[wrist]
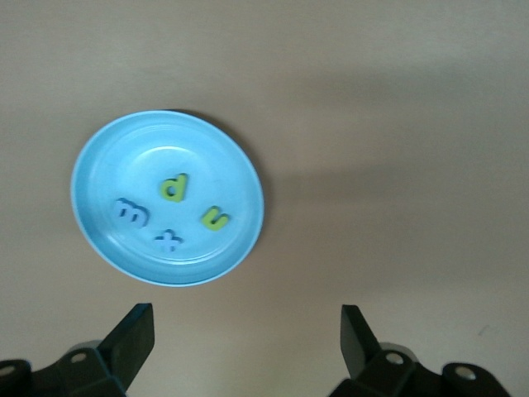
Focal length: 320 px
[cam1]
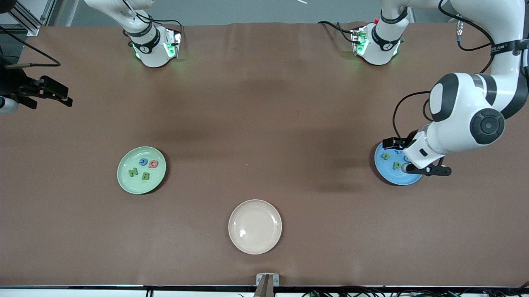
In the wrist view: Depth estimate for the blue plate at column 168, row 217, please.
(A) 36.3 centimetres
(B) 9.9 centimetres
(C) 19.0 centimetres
A
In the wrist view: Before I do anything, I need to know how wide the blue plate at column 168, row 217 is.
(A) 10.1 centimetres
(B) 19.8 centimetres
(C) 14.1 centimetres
B
